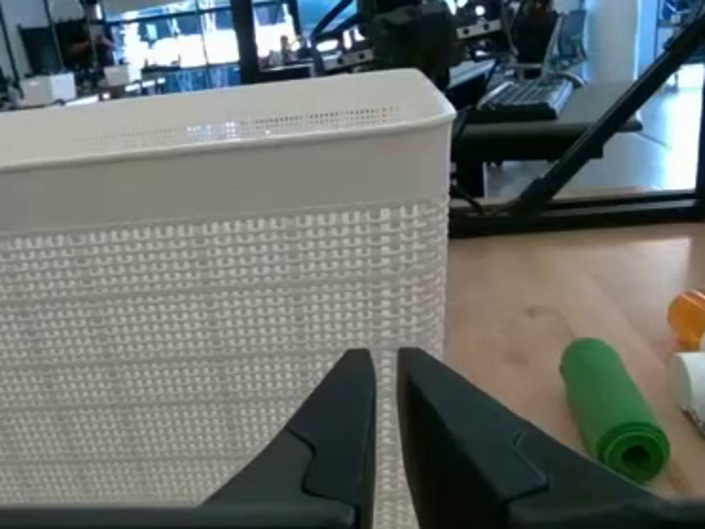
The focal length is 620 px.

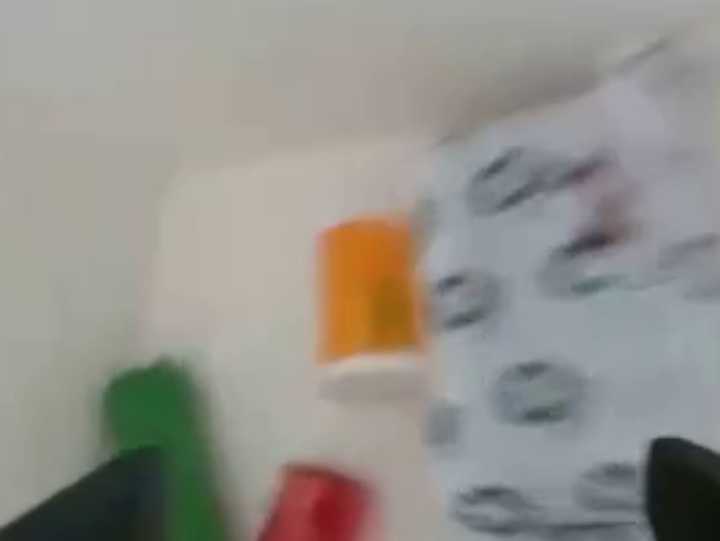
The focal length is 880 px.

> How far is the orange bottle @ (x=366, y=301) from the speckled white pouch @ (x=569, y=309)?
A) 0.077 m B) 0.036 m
A) 0.077 m
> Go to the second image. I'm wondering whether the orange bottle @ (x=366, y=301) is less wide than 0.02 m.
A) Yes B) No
B) No
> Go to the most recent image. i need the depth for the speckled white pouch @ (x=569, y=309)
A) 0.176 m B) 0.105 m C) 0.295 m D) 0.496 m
C) 0.295 m
